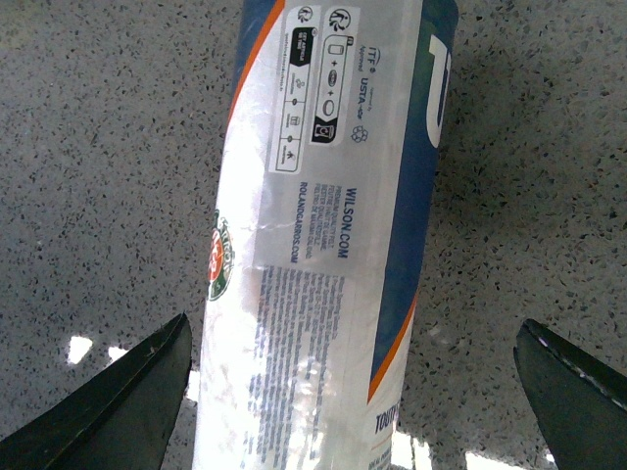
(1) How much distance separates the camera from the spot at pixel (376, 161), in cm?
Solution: 9.7 centimetres
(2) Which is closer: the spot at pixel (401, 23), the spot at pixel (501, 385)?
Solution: The spot at pixel (401, 23)
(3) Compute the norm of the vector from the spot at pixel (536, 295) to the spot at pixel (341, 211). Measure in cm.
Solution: 10.5 centimetres
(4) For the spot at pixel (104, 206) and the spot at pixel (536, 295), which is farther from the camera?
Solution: The spot at pixel (104, 206)
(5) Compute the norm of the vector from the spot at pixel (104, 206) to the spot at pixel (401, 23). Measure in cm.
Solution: 17.8 centimetres
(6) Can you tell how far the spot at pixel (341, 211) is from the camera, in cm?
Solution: 9.8 centimetres
